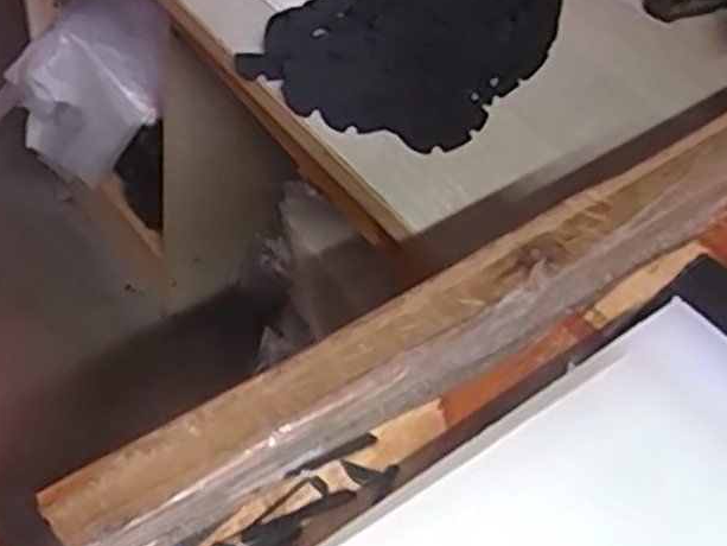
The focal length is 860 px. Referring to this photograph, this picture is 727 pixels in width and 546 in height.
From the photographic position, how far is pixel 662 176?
0.45m

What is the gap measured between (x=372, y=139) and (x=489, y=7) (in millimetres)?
204

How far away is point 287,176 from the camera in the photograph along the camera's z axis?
133.3cm

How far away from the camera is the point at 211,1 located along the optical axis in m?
0.83

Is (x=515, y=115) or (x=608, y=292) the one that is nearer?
(x=608, y=292)

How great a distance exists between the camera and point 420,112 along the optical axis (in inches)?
30.37

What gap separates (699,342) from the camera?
387 mm

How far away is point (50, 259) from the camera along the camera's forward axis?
5.022 ft

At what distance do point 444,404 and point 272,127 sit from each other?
1.585ft

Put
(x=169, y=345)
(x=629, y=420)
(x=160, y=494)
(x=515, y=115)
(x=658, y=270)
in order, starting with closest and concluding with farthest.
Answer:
(x=160, y=494) → (x=629, y=420) → (x=658, y=270) → (x=515, y=115) → (x=169, y=345)

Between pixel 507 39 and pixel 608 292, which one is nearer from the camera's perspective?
pixel 608 292

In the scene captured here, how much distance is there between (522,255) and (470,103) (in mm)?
414

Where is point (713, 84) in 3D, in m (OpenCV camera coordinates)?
(0.332, -0.181, 0.896)

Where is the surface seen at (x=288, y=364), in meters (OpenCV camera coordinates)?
(-0.031, 0.038, 0.358)

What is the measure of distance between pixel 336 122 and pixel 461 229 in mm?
152

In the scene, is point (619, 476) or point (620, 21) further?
point (620, 21)

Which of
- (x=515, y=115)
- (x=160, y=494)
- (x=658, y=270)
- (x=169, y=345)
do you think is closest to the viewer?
(x=160, y=494)

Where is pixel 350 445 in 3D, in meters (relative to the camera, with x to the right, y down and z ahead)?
(-0.006, 0.072, 0.362)

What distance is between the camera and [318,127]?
29.15 inches

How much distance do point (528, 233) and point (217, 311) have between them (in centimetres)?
104.1

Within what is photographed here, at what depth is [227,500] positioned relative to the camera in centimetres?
33.2

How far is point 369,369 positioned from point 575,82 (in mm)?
582

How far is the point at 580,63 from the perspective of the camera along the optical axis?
879 millimetres
